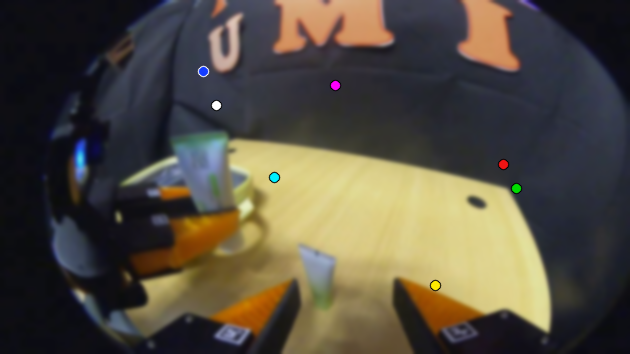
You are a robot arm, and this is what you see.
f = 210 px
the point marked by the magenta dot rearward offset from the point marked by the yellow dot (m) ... 0.295
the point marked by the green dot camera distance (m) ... 0.354
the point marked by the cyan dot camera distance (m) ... 0.510
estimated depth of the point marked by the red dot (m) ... 0.359
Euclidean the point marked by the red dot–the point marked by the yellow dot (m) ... 0.418
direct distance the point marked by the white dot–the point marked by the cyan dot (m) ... 0.562
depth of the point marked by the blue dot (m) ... 0.702
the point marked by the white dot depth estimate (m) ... 0.773
